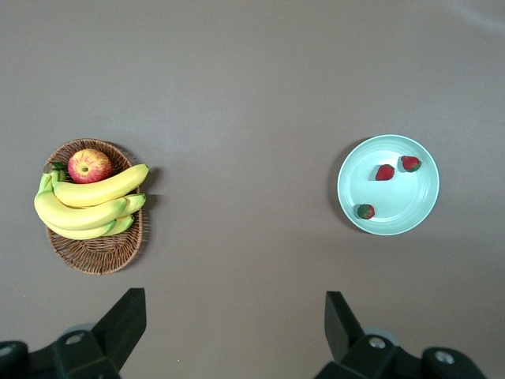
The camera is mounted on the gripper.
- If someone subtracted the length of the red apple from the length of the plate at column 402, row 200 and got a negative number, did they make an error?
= yes
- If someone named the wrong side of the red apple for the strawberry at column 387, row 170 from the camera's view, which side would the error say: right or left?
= left
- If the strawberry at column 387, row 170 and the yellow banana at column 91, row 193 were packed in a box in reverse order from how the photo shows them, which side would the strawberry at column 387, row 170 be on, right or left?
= left
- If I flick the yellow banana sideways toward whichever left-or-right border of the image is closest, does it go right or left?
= left
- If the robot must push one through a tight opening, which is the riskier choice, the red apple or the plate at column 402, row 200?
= the plate
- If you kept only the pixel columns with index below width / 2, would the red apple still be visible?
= yes
